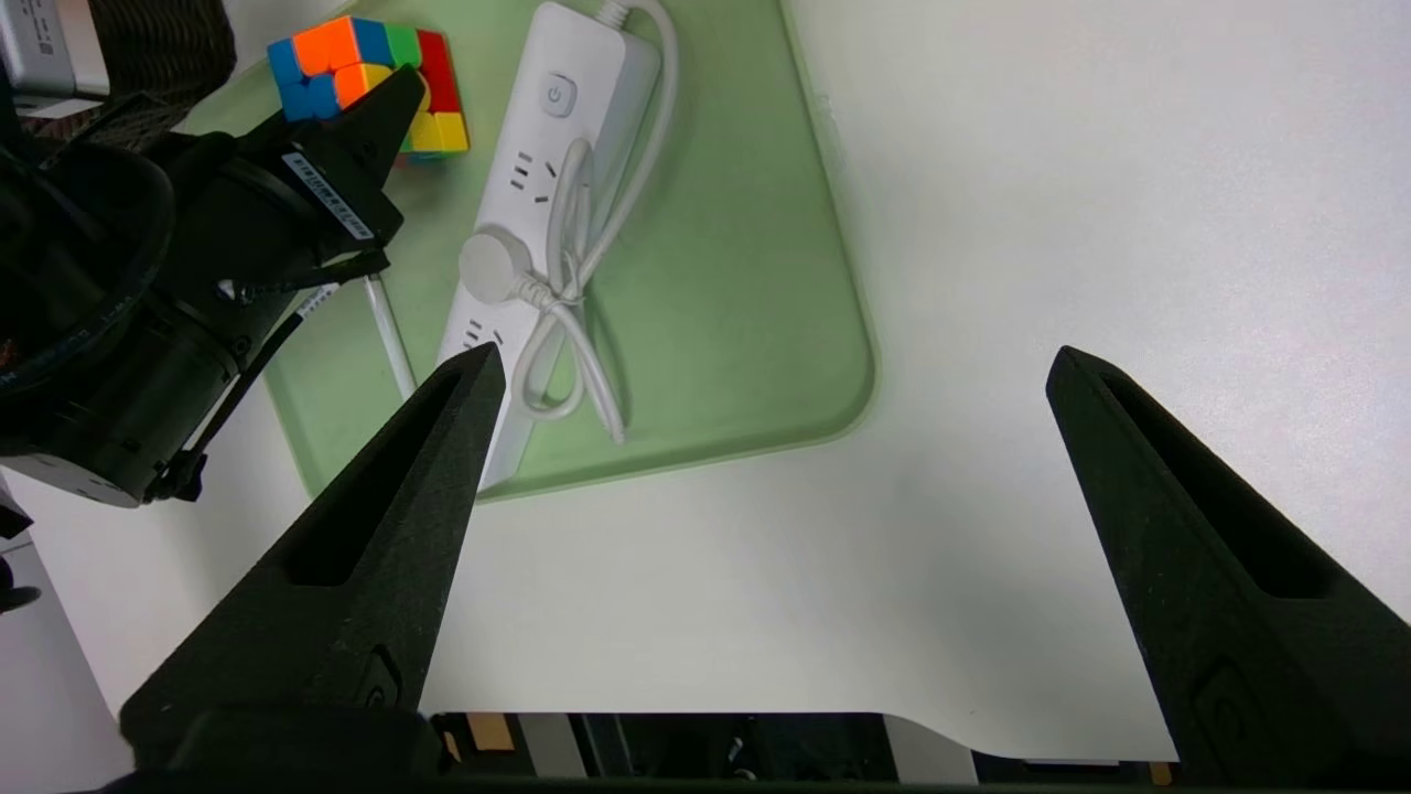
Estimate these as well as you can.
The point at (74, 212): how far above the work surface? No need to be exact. Its height is 7 in.
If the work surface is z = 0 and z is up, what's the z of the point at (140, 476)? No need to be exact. It's 7 in up.
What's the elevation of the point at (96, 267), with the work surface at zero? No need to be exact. Its height is 7 in.
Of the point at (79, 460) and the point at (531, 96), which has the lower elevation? The point at (531, 96) is lower.
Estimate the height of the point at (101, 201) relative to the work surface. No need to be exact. Its height is 7 in.
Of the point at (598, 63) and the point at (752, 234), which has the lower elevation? The point at (752, 234) is lower.
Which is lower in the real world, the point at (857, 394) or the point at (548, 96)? The point at (857, 394) is lower.
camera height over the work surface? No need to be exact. It's 12 in up.
